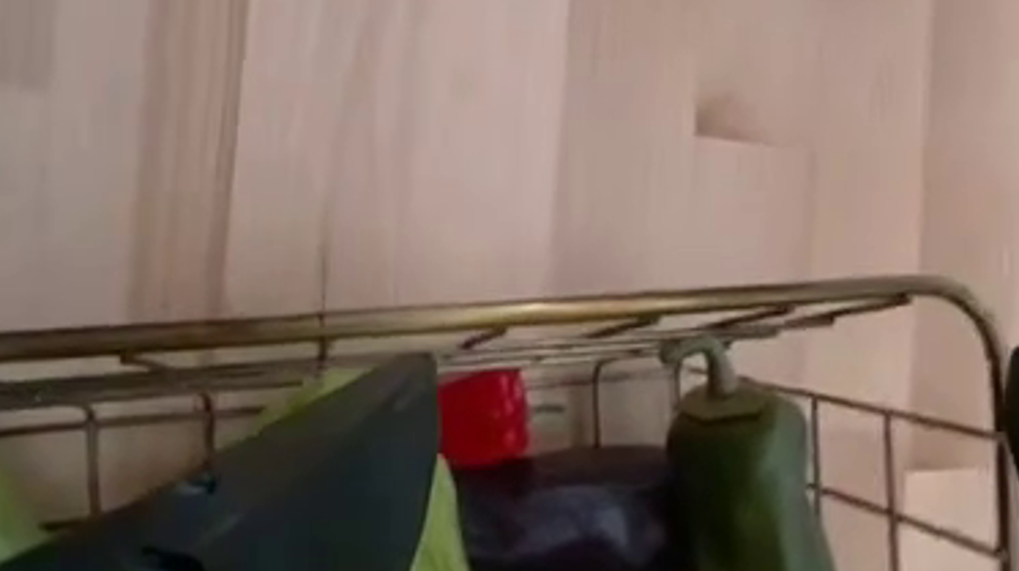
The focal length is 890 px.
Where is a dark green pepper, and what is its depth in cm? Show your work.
Location: (738, 435)
Edge pixels: (694, 554), (820, 528)
Span in the image = √((820 − 694)² + (554 − 528)²) = 129 px
Real span ≈ 3.3 cm
Distance from the camera = focal length × real span ÷ span in the image = 890 × 3.3 ÷ 129 = 22.8 cm
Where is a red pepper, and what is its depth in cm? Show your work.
Location: (484, 411)
Edge pixels: (479, 372), (487, 462)
Span in the image = √((487 − 479)² + (462 − 372)²) = 90 px
Real span ≈ 2.5 cm
Distance from the camera = focal length × real span ÷ span in the image = 890 × 2.5 ÷ 90 = 24.7 cm
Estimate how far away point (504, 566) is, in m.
0.237
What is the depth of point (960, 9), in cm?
34.2
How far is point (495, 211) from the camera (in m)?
0.279
